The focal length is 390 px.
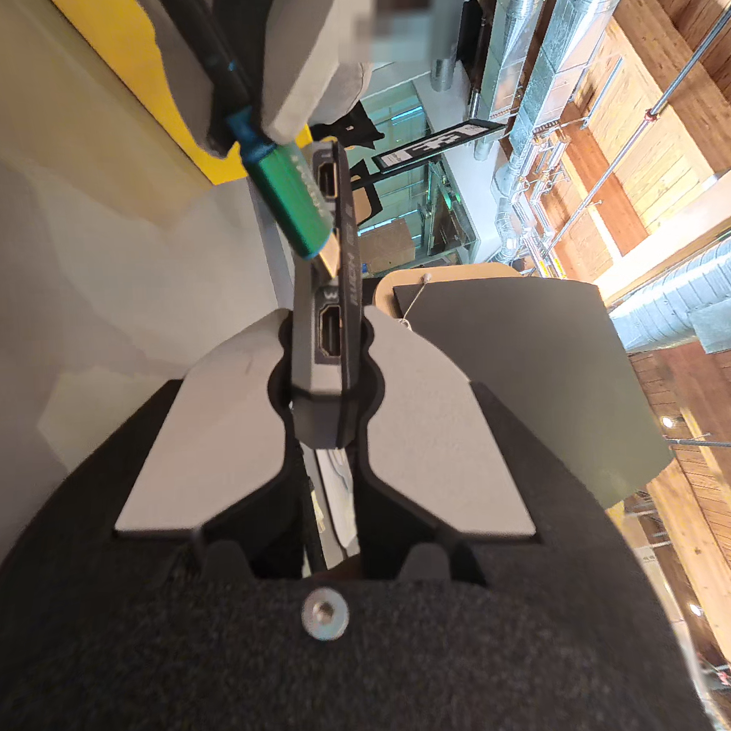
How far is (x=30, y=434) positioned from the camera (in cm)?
11.0

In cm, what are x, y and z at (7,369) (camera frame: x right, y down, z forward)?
(-10.9, 0.1, 10.8)

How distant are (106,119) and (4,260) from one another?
0.444 ft

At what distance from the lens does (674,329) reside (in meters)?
2.793

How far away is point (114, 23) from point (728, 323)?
300.7 centimetres

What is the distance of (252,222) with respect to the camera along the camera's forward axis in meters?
0.457

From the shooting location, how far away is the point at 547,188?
489.9 centimetres

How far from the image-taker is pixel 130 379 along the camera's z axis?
6.38 inches

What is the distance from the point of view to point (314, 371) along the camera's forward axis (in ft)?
0.315

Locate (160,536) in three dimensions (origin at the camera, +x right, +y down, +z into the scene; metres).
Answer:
(-0.033, 0.027, 0.060)

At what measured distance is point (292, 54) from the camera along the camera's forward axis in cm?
6.8

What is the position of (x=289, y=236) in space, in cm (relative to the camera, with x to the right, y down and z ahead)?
(-1.8, -3.0, 8.7)

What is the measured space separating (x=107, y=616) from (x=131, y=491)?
2.2 cm

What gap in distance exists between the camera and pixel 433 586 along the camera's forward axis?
2.17 inches

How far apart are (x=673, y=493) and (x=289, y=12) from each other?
5.955 metres

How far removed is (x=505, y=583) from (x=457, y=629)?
0.49 inches

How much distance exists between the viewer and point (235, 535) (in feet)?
0.217
